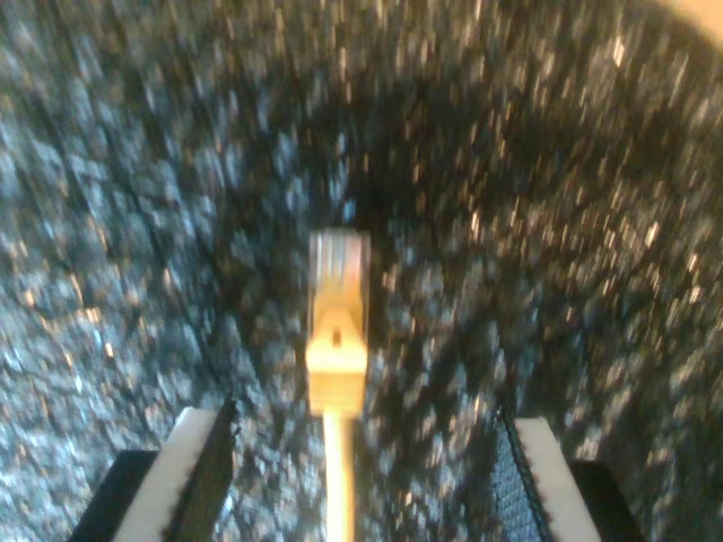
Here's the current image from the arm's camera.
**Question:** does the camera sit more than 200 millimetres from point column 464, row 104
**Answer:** No.

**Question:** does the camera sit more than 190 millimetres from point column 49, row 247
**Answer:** No.

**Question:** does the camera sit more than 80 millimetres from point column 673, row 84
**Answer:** Yes.

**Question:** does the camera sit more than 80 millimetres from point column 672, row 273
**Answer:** Yes.

